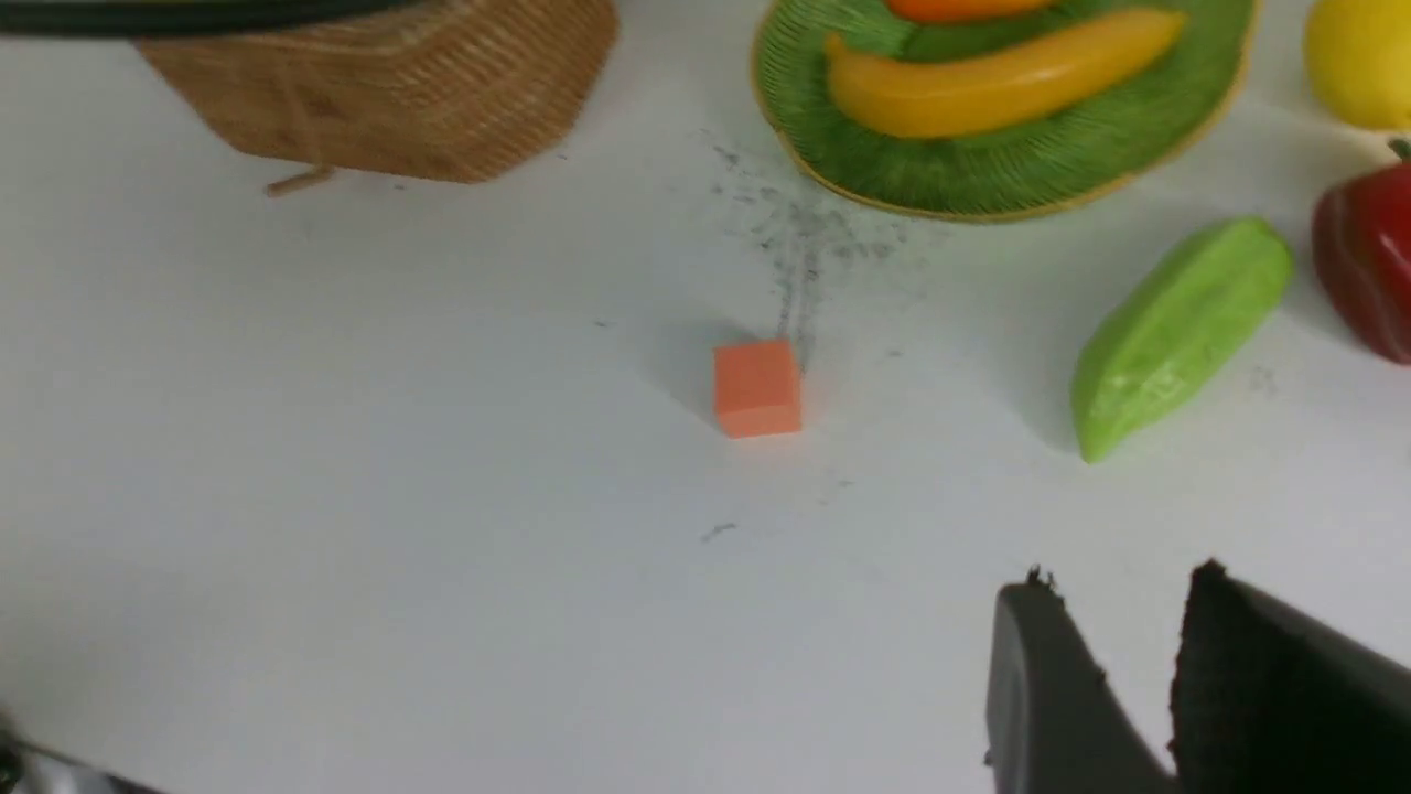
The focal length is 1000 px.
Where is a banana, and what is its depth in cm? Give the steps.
Location: (962, 97)
Edges: (829, 90), (1151, 63)
Size in pixels = sqrt((1151 - 829)^2 + (90 - 63)^2) = 323 px
Real size ≈ 15.5 cm
Depth = focal length * real size / size in pixels = 1000 * 15.5 / 323 = 48.0 cm
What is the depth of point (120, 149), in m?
0.694
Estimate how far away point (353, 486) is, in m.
0.533
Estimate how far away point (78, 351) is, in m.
0.625
